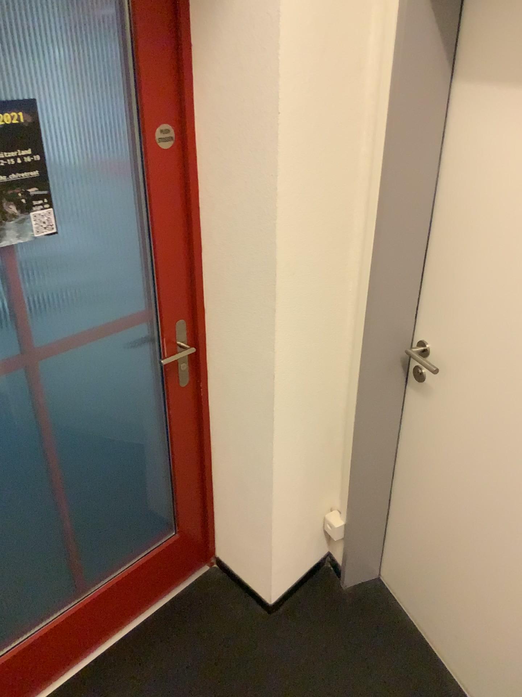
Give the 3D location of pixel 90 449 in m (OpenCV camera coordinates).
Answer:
(-0.50, 0.32, 1.70)

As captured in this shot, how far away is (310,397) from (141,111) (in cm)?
93

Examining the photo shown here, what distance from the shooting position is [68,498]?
168cm

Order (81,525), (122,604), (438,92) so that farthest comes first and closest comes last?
(122,604)
(81,525)
(438,92)

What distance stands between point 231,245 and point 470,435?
0.83 metres

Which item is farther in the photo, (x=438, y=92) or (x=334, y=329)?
(x=334, y=329)

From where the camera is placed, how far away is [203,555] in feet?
7.17

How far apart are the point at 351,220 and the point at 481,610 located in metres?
1.17

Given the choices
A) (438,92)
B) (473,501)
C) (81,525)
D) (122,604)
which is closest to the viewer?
(438,92)

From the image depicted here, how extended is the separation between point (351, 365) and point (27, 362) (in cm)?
95

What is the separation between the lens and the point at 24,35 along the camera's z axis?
5.05ft

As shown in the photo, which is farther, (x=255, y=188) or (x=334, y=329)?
(x=334, y=329)

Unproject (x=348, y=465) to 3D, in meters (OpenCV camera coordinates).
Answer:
(0.29, 0.42, 1.92)

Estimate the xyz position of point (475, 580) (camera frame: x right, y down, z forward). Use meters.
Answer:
(0.62, 0.68, 1.65)

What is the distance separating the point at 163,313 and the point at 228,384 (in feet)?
0.97

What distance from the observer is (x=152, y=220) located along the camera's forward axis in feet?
5.16

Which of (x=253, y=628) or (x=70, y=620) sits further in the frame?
(x=253, y=628)

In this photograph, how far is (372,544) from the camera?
210 centimetres

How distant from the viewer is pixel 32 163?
1.27 m

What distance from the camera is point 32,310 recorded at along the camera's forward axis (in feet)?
6.22

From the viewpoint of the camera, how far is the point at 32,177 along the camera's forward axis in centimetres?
128

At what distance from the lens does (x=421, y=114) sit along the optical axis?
1.40 meters

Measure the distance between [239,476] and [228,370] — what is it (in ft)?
1.29
